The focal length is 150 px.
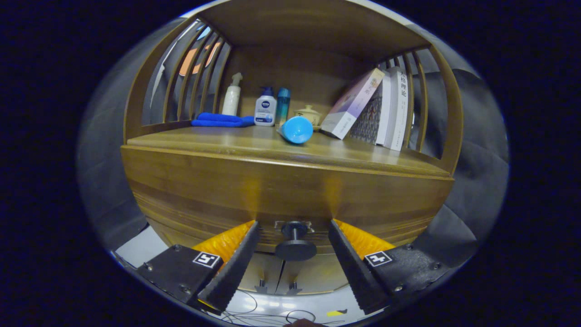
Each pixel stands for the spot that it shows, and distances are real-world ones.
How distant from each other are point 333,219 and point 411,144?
290 millimetres

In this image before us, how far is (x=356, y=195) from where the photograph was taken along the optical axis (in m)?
0.13

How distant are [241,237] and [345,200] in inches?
4.07

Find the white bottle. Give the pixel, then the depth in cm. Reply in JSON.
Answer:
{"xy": [265, 109], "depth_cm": 38.7}

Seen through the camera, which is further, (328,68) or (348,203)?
(328,68)

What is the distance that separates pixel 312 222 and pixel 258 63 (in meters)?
0.53

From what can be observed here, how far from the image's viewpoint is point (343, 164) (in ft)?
0.39

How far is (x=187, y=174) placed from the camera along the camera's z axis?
0.378 ft

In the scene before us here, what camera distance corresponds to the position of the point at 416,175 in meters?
0.13

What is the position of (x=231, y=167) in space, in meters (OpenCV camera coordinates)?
(-0.053, 0.002, 0.114)

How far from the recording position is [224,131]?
225mm

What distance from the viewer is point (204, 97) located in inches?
12.19

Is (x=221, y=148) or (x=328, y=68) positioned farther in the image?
(x=328, y=68)

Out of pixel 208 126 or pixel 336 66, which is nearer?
pixel 208 126

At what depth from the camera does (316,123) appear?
382mm

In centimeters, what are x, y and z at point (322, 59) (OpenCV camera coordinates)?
(9.7, -42.1, 36.1)

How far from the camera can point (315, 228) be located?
146 mm

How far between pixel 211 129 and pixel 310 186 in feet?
0.76

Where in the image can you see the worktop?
(218,141)
